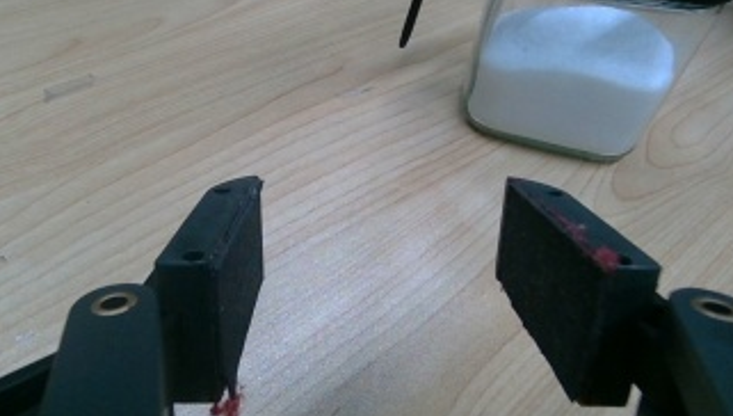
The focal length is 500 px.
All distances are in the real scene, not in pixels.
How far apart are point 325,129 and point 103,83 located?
10.2 centimetres

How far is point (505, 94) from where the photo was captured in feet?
0.637

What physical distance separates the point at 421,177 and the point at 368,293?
57 millimetres

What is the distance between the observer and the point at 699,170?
210mm

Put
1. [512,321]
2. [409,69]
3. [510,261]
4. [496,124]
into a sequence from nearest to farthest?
[510,261], [512,321], [496,124], [409,69]

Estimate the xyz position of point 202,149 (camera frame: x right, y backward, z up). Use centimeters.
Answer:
(-6.4, -18.7, 2.3)

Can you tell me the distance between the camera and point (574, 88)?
184 mm

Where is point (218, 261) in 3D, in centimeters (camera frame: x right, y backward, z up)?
(-2.2, -7.2, -0.8)

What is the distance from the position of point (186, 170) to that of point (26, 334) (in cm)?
7.4

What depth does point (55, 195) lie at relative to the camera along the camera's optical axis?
0.163m

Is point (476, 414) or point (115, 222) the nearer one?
point (476, 414)

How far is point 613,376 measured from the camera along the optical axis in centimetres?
7.5

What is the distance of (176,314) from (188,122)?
14.3 cm

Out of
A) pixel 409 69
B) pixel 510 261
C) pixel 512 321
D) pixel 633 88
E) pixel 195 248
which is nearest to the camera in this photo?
pixel 195 248

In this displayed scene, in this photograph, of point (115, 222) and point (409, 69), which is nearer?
point (115, 222)

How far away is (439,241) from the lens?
0.169m

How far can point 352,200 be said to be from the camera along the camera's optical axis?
0.583 ft

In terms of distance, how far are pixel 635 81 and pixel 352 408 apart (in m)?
0.146

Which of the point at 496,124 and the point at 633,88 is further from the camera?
the point at 496,124

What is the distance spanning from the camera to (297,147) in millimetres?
194

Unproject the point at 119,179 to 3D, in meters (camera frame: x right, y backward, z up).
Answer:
(-0.088, -0.171, 0.010)

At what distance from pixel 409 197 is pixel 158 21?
17.1 centimetres

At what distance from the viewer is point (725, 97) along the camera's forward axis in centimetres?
25.2
